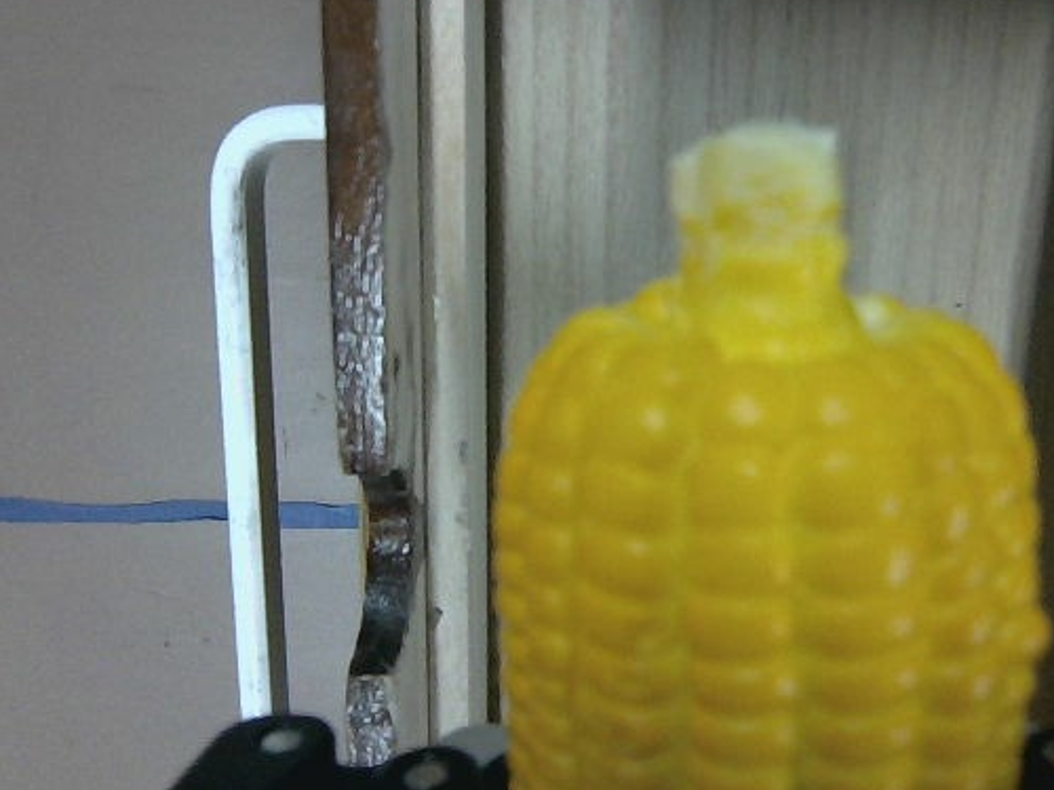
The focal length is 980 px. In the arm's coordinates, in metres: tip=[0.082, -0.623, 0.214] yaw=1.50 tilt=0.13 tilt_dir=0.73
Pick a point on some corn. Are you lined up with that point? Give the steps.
Corn: at (776, 540)
Where the gripper would land: (618, 345)
Offset right in the image ~ -0.007 m (measured in the arm's xy plane; from this camera angle, the point appears right of the landing spot)
Offset up in the image ~ 0.052 m (measured in the arm's xy plane; from this camera angle, the point appears below the landing spot)
Image right, in the arm's axes = (cos(yaw), sin(yaw)) = (cos(1.50), sin(1.50)) = (0.071, 0.997)
Image up, in the arm's axes = (-sin(yaw), cos(yaw)) = (-0.997, 0.071)
Move = offset right * image right + offset up * image up = -0.007 * (0.071, 0.997) + 0.052 * (-0.997, 0.071) = (-0.052, -0.003) m
Target = tip + move = (0.082, -0.623) + (-0.052, -0.003) = (0.030, -0.626) m
Length of the move = sqrt((-0.052)**2 + (-0.003)**2) = 0.052 m
Lined up (within 0.02 m)? 0.052 >= 0.02, so no
